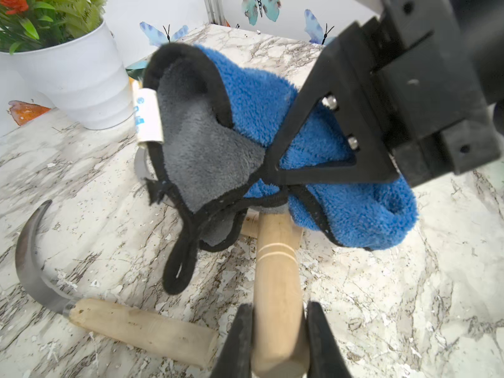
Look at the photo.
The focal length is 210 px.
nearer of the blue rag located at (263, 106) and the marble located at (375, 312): The blue rag.
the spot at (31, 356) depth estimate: 19.4 cm.
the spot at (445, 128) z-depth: 6.2 cm.
